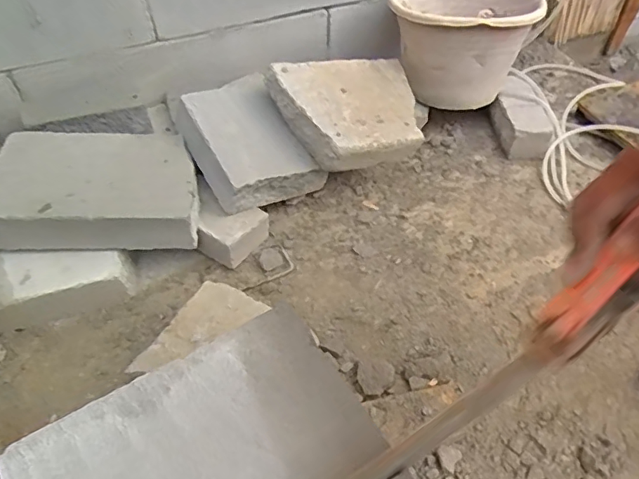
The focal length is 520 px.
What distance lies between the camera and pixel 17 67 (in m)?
0.980

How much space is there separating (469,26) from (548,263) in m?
0.445

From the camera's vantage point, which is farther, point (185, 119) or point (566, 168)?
point (566, 168)

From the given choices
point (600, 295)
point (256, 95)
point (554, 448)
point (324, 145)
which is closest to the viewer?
point (600, 295)

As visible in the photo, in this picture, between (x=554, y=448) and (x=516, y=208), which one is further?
(x=516, y=208)

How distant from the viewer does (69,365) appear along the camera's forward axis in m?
0.809

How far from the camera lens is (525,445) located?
708mm

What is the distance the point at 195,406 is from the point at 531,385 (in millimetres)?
590

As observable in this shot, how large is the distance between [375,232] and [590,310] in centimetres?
68.5

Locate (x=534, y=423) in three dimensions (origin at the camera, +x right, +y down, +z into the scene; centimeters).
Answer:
(30.5, 25.9, 72.9)

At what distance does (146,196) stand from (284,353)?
0.551m

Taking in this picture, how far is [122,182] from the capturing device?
33.27 inches

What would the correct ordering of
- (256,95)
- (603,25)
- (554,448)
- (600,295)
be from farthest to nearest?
(603,25) → (256,95) → (554,448) → (600,295)

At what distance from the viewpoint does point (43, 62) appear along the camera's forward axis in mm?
976

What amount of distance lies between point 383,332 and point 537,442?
10.48 inches

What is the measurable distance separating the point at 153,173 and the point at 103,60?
303 millimetres

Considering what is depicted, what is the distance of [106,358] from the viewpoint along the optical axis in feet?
2.672

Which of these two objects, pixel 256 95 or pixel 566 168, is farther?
pixel 566 168

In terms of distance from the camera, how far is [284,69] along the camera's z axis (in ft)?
2.962

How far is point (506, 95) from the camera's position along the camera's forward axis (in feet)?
3.641

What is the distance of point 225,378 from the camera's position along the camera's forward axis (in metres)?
0.343

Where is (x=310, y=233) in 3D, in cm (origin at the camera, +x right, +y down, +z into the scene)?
(-1.7, -1.2, 97.7)

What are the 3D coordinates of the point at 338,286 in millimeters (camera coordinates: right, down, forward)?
(34, 81, 893)
